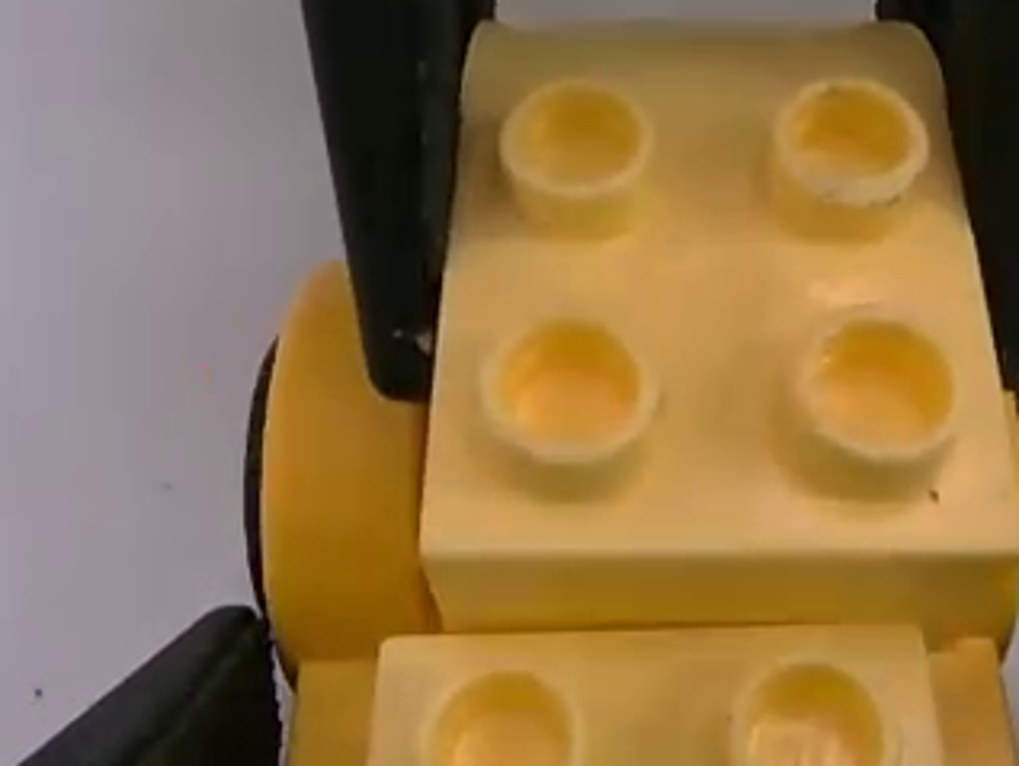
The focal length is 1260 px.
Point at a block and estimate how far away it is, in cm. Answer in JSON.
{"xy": [716, 408], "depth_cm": 7.0}
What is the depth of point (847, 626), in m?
0.070
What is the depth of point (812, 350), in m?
0.070
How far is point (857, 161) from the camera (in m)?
0.079
